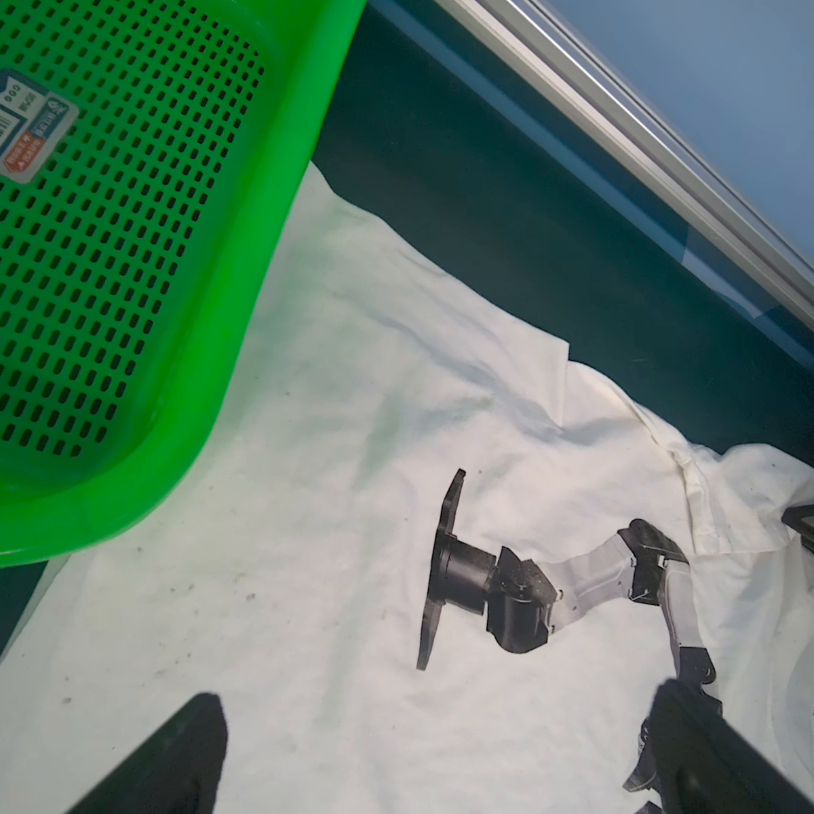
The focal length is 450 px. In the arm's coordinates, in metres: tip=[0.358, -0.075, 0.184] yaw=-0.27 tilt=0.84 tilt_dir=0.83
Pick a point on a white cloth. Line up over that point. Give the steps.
White cloth: at (255, 597)
Spot straight below the gripper: (280, 610)
Error right in the picture ≈ -0.013 m
Error up in the picture ≈ 0.007 m
Picture right, in the arm's axes = (cos(yaw), sin(yaw)) = (cos(-0.27), sin(-0.27)) = (0.964, -0.267)
Picture up, in the arm's axes = (-sin(yaw), cos(yaw)) = (0.267, 0.964)
Move = error right * picture right + error up * picture up = -0.013 * (0.964, -0.267) + 0.007 * (0.267, 0.964) = (-0.011, 0.010) m
New position = tip + move = (0.358, -0.075) + (-0.011, 0.010) = (0.347, -0.065) m
Distance to move = sqrt((-0.011)^2 + 0.010^2) = 0.015 m
Lined up already (within 0.02 m)? 0.015 < 0.02, so yes
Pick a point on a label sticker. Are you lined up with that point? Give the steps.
Label sticker: at (15, 123)
Spot straight below the gripper: (280, 610)
Error right in the picture ≈ -0.148 m
Error up in the picture ≈ 0.226 m
Picture right, in the arm's axes = (cos(yaw), sin(yaw)) = (cos(-0.27), sin(-0.27)) = (0.964, -0.267)
Picture up, in the arm's axes = (-sin(yaw), cos(yaw)) = (0.267, 0.964)
Move = error right * picture right + error up * picture up = -0.148 * (0.964, -0.267) + 0.226 * (0.267, 0.964) = (-0.082, 0.257) m
New position = tip + move = (0.358, -0.075) + (-0.082, 0.257) = (0.276, 0.182) m
Distance to move = sqrt((-0.082)^2 + 0.257^2) = 0.270 m
Lined up (within 0.02 m)? 0.270 >= 0.02, so no
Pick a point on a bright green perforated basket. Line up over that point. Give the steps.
Bright green perforated basket: at (15, 326)
Spot straight below the gripper: (280, 610)
Error right in the picture ≈ -0.131 m
Error up in the picture ≈ 0.126 m
Picture right, in the arm's axes = (cos(yaw), sin(yaw)) = (cos(-0.27), sin(-0.27)) = (0.964, -0.267)
Picture up, in the arm's axes = (-sin(yaw), cos(yaw)) = (0.267, 0.964)
Move = error right * picture right + error up * picture up = -0.131 * (0.964, -0.267) + 0.126 * (0.267, 0.964) = (-0.093, 0.156) m
New position = tip + move = (0.358, -0.075) + (-0.093, 0.156) = (0.265, 0.081) m
Distance to move = sqrt((-0.093)^2 + 0.156^2) = 0.182 m
Lined up already (within 0.02 m)? 0.182 >= 0.02, so no
